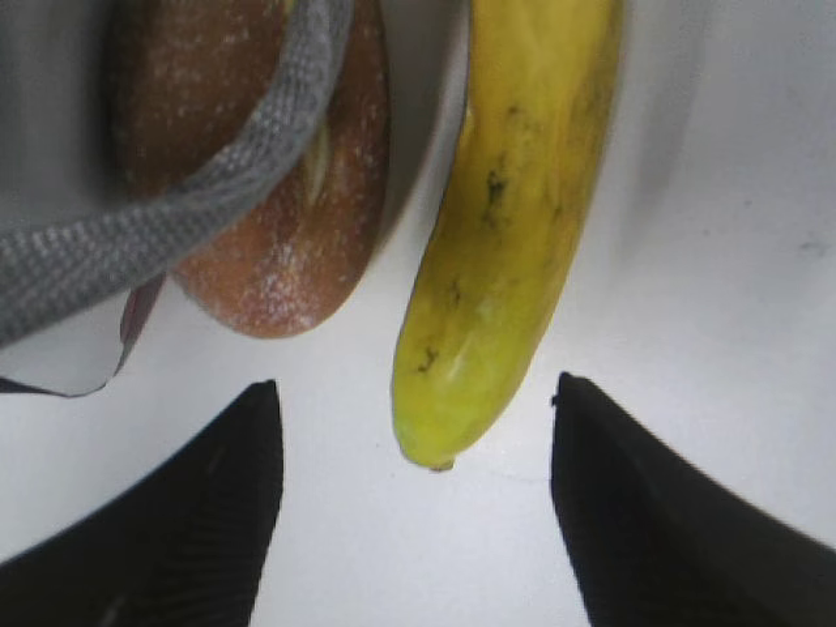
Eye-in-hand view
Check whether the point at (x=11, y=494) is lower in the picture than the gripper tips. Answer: yes
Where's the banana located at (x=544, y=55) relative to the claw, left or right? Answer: right
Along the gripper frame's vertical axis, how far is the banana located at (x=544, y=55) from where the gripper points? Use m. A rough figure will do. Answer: 0.06 meters up
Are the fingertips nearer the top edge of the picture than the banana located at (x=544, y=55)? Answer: no
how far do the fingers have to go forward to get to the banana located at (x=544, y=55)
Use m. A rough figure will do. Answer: 0.06 meters
